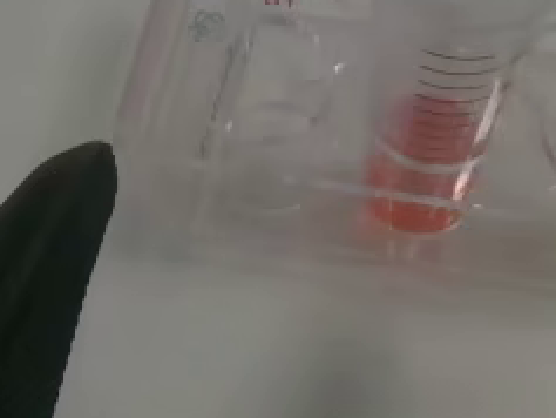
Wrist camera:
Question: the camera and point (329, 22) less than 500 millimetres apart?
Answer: yes

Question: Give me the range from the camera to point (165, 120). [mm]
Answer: Close to 236 millimetres.

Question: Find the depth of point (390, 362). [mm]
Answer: Roughly 204 millimetres.

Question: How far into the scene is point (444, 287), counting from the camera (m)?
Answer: Close to 0.210 metres.

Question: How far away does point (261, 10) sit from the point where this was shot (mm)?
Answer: About 249 millimetres.

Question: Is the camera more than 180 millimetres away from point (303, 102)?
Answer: yes

